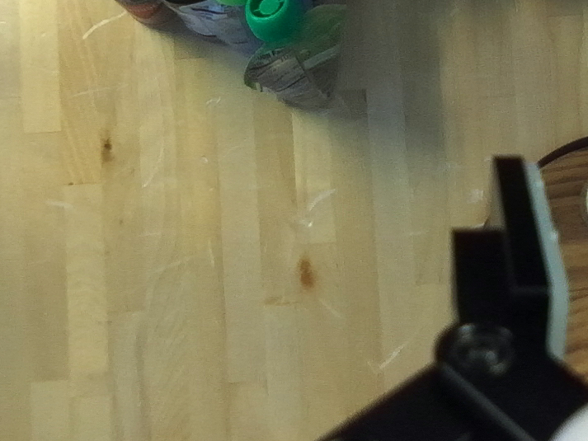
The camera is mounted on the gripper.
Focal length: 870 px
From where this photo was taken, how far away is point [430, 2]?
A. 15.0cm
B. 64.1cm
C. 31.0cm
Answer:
B
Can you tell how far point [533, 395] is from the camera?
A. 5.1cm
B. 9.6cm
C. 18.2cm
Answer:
B
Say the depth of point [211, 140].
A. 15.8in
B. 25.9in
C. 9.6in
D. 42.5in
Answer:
B
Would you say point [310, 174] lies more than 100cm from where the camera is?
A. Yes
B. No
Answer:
B
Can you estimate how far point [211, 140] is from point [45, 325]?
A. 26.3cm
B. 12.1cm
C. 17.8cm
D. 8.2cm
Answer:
C
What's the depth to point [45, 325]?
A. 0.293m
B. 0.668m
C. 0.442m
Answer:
B
